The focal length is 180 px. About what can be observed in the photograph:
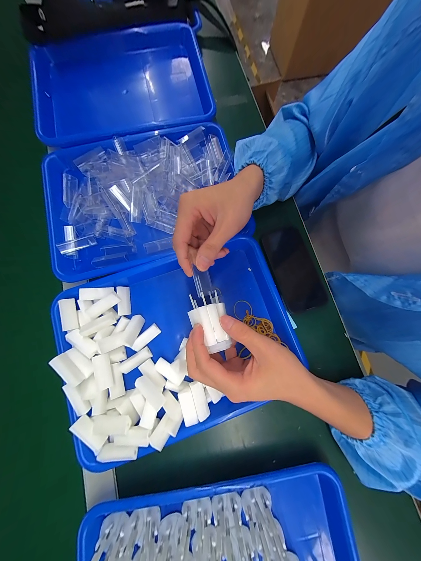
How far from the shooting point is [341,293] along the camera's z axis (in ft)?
0.990

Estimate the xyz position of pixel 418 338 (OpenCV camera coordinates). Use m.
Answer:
(0.231, 0.065, 0.202)

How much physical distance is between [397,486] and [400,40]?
1.511 ft

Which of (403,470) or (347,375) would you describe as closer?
(403,470)

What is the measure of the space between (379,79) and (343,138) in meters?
0.066

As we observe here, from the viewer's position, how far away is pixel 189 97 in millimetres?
397

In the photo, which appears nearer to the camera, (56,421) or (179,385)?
(179,385)

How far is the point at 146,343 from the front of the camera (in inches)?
10.94

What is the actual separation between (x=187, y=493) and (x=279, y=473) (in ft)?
0.398

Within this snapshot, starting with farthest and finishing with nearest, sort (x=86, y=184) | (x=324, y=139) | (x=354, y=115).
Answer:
(x=86, y=184) → (x=324, y=139) → (x=354, y=115)

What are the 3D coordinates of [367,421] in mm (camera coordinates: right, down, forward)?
(185, 166, 214)

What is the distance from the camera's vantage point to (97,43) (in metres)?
0.384

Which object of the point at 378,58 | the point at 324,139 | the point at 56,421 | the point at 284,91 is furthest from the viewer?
the point at 284,91

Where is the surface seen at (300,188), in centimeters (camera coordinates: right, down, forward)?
(16.5, -16.8, 33.2)

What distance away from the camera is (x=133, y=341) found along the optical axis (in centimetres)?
26.3

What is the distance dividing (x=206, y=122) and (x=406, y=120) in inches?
11.88

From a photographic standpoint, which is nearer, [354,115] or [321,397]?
[321,397]

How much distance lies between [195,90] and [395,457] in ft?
2.238

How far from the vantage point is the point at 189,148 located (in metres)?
0.340

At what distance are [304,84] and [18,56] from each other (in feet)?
5.413

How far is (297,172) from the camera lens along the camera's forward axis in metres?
0.319

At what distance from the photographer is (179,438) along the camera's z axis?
0.775 ft

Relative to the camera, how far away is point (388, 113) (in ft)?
0.686
